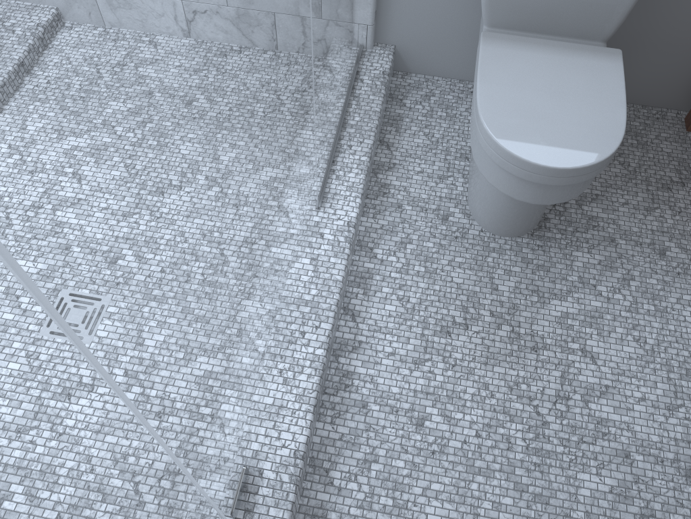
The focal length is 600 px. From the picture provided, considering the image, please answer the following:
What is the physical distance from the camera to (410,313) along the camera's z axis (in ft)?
5.30

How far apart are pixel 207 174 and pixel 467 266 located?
2.96ft

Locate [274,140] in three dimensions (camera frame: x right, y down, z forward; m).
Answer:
(-0.24, -0.40, 2.03)

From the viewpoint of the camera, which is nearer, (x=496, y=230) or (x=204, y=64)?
(x=496, y=230)

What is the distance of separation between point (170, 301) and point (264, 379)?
38 centimetres

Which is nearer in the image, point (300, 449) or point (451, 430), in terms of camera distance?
point (300, 449)

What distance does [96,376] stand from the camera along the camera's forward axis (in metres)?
1.91

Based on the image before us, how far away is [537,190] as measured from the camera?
4.53 ft

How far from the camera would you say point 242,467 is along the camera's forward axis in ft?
5.61

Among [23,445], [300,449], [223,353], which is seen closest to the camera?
[300,449]

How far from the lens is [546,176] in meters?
1.32

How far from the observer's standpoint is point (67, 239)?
2.16 meters

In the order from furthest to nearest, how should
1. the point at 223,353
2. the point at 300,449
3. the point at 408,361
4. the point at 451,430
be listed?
the point at 223,353 > the point at 408,361 > the point at 451,430 > the point at 300,449

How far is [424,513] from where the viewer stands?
1.34m

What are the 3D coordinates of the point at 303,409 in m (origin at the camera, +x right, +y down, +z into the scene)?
(-0.09, 0.34, 1.36)

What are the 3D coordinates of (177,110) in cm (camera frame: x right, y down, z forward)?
(-61, -54, 218)

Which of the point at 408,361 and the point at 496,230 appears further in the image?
the point at 496,230

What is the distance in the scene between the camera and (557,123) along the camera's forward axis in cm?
137

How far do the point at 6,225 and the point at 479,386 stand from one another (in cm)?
185

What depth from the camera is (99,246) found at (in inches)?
82.2

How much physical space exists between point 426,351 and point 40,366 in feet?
4.41

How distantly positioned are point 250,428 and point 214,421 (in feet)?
0.44

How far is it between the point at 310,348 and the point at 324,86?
134 centimetres
